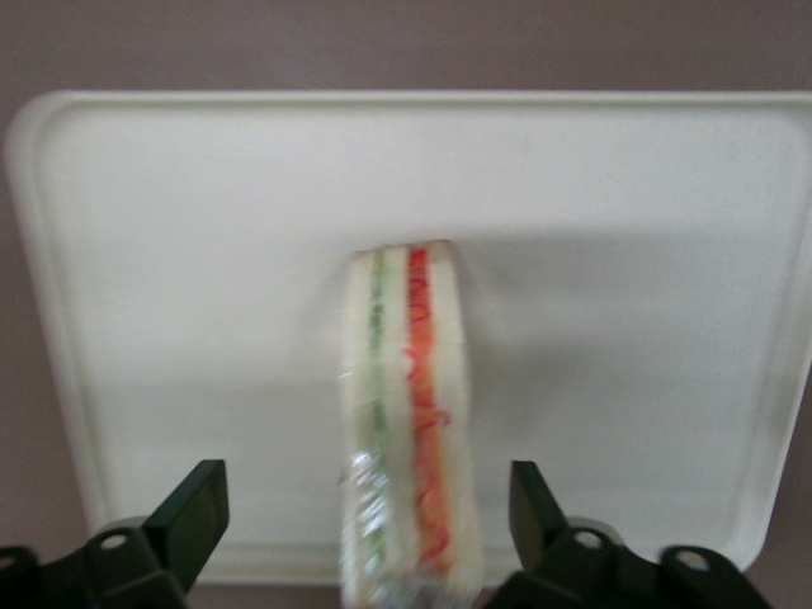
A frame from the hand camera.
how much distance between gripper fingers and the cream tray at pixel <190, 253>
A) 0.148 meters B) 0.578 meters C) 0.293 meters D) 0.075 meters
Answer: A
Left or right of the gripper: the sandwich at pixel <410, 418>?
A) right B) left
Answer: A
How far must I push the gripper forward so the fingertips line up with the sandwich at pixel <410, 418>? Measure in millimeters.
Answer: 19 millimeters
